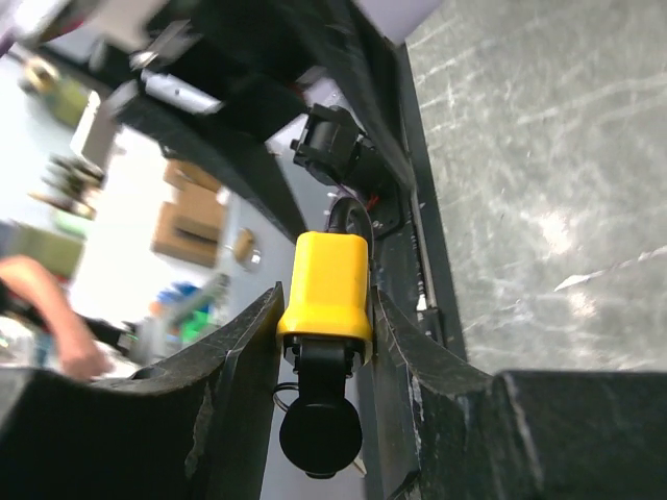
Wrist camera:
**Could you check which is nearer to the camera, point (x=150, y=66) or point (x=200, y=415)?**
point (x=200, y=415)

**Which of point (x=285, y=190) and point (x=458, y=311) is at the greater distance from the camera?**
point (x=458, y=311)

**Can you see whether point (x=448, y=126) or point (x=550, y=214) is farther from the camera?**
point (x=448, y=126)

**Tell me the distance between the camera and point (x=445, y=64). Roughly is fine.**
581 mm

**Quick check: how far is point (x=285, y=190) from point (x=150, y=66)? Roughly is fine.**
93 mm

